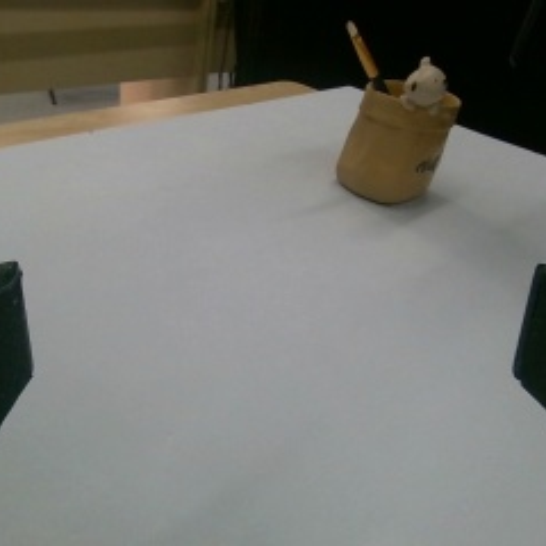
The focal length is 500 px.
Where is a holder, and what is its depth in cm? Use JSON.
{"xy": [396, 144], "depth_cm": 36.1}
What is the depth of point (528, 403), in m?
0.23
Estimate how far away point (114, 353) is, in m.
0.23
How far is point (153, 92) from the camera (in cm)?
211.0
